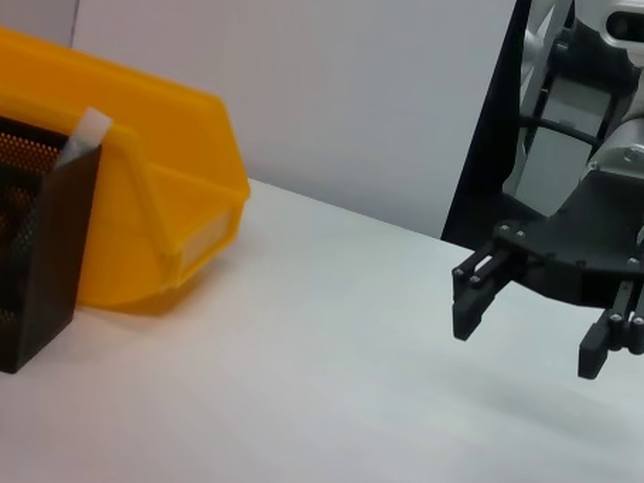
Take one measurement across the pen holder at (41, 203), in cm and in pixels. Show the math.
Actual span ~ 11.6 cm
Opposite edges: (46, 131), (46, 344)
Apparent span = 344 - 131 = 213 px
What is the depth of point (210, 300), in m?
0.58
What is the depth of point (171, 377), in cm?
48.1
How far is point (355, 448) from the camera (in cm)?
47.0
